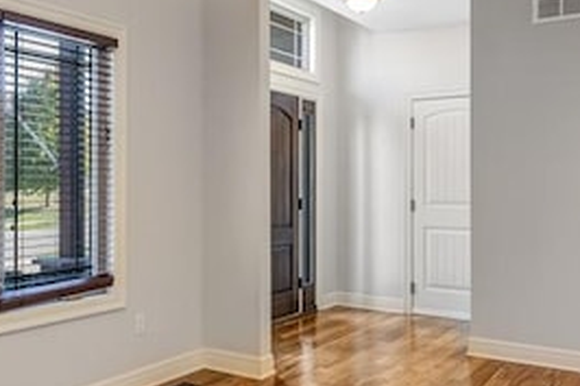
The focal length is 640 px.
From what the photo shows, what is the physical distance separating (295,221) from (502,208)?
6.77 ft

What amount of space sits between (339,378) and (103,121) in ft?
7.27

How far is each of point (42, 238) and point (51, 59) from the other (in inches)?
38.2

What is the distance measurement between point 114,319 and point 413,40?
13.4ft

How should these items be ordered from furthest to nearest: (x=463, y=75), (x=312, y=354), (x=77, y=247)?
1. (x=463, y=75)
2. (x=312, y=354)
3. (x=77, y=247)

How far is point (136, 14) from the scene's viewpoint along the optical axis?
384cm

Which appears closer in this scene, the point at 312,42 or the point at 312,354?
the point at 312,354

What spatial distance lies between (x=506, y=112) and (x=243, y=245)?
2.14 m

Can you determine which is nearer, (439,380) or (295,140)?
(439,380)

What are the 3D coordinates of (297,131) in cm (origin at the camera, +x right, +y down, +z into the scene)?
(6, -58, 608)

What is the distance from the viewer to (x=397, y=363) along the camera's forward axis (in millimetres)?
4550

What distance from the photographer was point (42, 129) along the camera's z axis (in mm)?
3367

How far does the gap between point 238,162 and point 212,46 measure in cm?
82

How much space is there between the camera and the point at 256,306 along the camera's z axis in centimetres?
417

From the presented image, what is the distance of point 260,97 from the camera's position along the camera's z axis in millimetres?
4116

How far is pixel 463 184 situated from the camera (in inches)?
237

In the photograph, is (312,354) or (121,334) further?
(312,354)

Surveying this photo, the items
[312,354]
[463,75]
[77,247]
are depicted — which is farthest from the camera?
[463,75]

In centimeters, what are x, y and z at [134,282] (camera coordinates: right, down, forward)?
(-96, 54, 384)

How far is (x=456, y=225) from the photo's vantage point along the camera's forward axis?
6091 millimetres

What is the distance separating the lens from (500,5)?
15.3ft

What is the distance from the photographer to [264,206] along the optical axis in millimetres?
4187

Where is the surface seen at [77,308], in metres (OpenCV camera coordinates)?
(-1.19, 0.64, 3.48)
